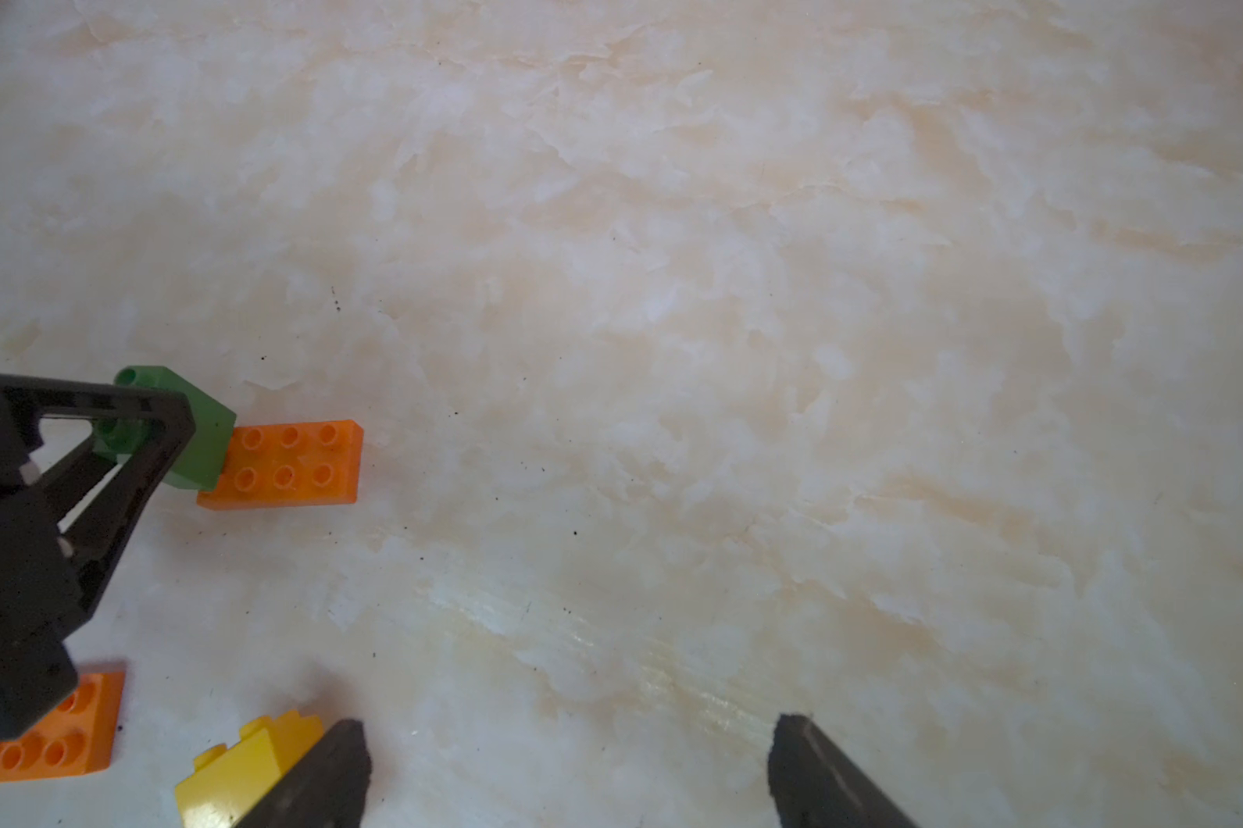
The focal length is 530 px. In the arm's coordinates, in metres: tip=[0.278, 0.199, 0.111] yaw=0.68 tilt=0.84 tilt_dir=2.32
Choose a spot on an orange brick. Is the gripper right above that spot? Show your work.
Orange brick: at (292, 463)
Where the gripper would land: (587, 713)
Error right in the image ≈ -0.119 m
Error up in the image ≈ 0.086 m
Image right, in the arm's axes = (cos(yaw), sin(yaw)) = (cos(0.68), sin(0.68)) = (0.778, 0.629)
Image up, in the arm's axes = (-sin(yaw), cos(yaw)) = (-0.629, 0.778)
Move = error right × image right + error up × image up = -0.119 × (0.778, 0.629) + 0.086 × (-0.629, 0.778) = (-0.147, -0.008) m
New position = tip + move = (0.278, 0.199) + (-0.147, -0.008) = (0.131, 0.191) m
Distance to move = √((-0.147)² + (-0.008)²) = 0.147 m
Lined up (within 0.02 m)? 0.147 ≥ 0.02, so no
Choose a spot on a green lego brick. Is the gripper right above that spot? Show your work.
Green lego brick: at (116, 434)
Where the gripper would land: (587, 713)
Error right in the image ≈ -0.148 m
Error up in the image ≈ 0.077 m
Image right, in the arm's axes = (cos(yaw), sin(yaw)) = (cos(0.68), sin(0.68)) = (0.778, 0.629)
Image up, in the arm's axes = (-sin(yaw), cos(yaw)) = (-0.629, 0.778)
Move = error right × image right + error up × image up = -0.148 × (0.778, 0.629) + 0.077 × (-0.629, 0.778) = (-0.164, -0.033) m
New position = tip + move = (0.278, 0.199) + (-0.164, -0.033) = (0.114, 0.166) m
Distance to move = √((-0.164)² + (-0.033)²) = 0.167 m
Lined up (within 0.02 m)? 0.167 ≥ 0.02, so no
